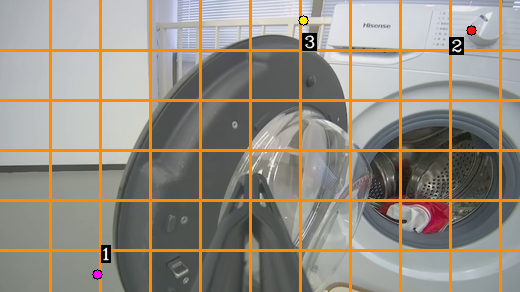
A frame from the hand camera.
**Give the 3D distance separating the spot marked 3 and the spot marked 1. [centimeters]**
136.5

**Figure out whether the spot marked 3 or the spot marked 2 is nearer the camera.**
spot marked 2

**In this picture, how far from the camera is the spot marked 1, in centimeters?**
64.2

